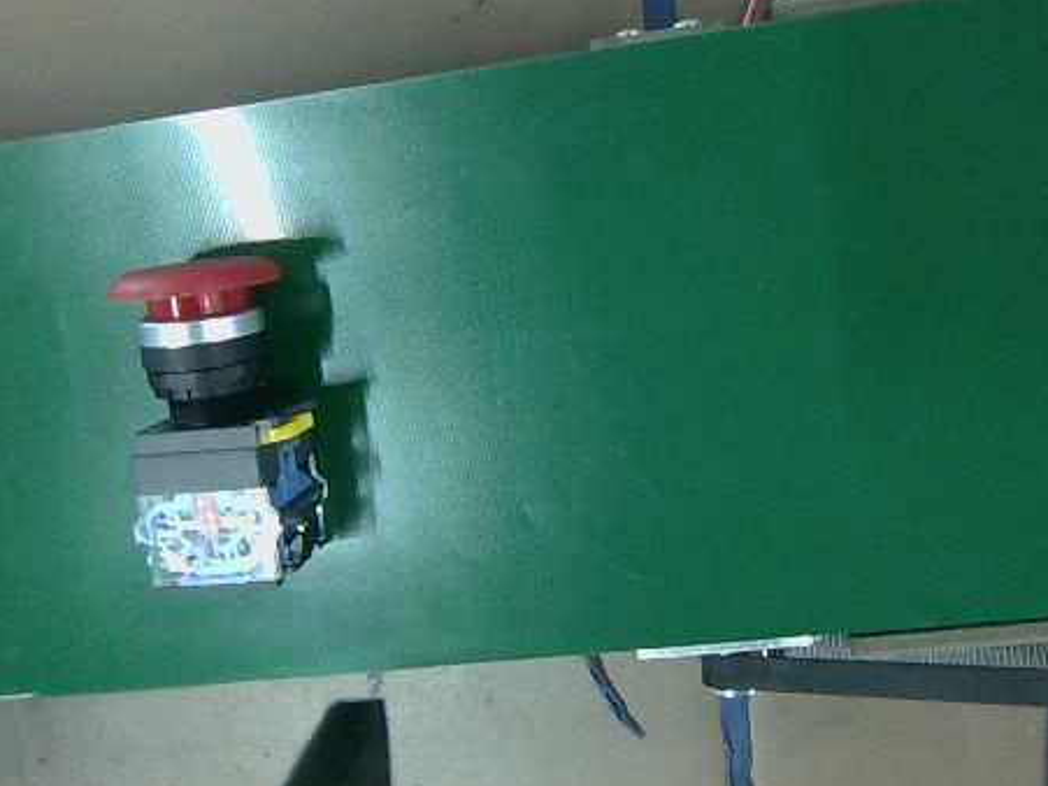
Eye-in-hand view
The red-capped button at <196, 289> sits 26.5 centimetres from the camera.
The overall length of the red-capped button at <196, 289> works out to 3.6 centimetres.
